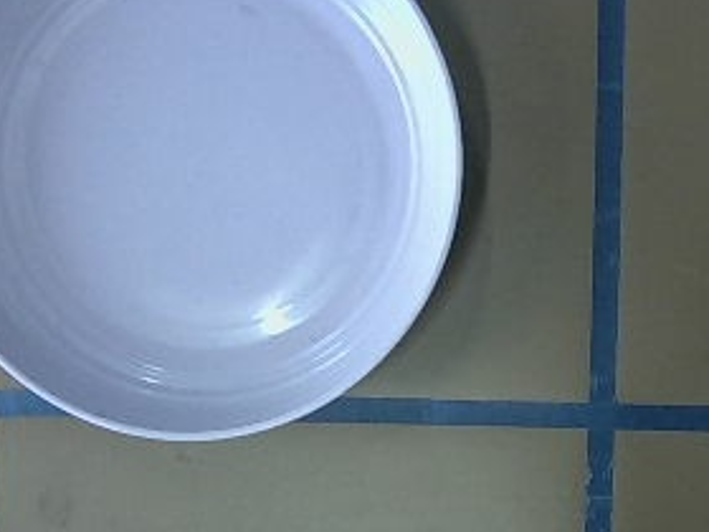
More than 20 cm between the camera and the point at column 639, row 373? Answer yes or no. Yes.
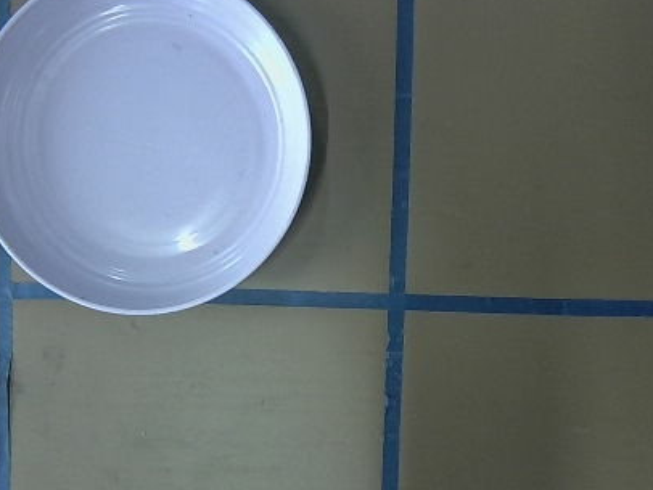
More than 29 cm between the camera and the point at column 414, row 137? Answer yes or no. Yes.
